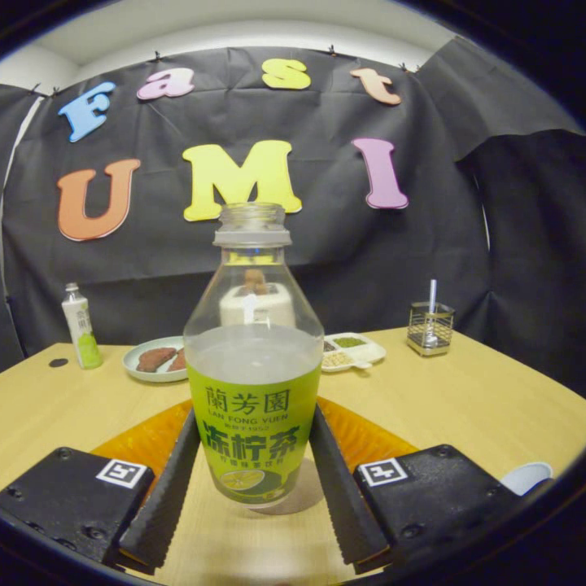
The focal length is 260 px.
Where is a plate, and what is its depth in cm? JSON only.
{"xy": [154, 377], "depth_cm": 42.0}
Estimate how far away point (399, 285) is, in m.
0.71
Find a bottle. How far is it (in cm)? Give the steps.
Position in the image: (251, 328)
Edge pixels: (185, 354), (321, 354)
Span in pixels = 321 − 185 = 136 px
Real span ≈ 5.6 cm
Depth = focal length × real span ÷ span in pixels = 260 × 5.6 ÷ 136 = 10.7 cm
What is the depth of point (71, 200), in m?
0.64
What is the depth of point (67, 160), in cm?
62.3
